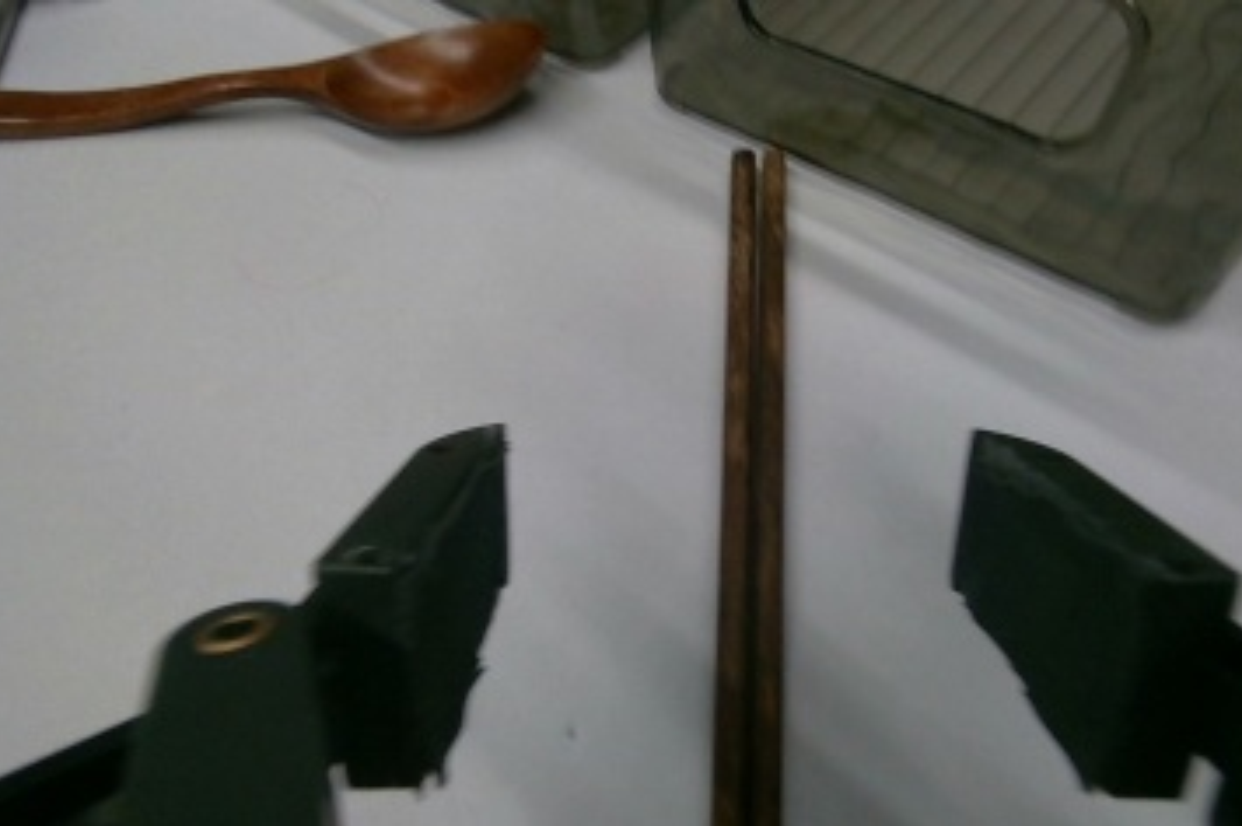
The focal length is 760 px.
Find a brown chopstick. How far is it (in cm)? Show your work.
Location: (746, 670)
Edges: (721, 494), (781, 496)
Size in the image = √((781 - 721)² + (496 - 494)²) = 60 px
Real size ≈ 1.1 cm
Depth = focal length · real size / size in the image = 760 · 1.1 / 60 = 13.9 cm
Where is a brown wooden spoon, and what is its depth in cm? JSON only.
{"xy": [418, 85], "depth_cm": 20.6}
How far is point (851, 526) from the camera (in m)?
0.141
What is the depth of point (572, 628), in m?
0.136
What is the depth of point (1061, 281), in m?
0.169
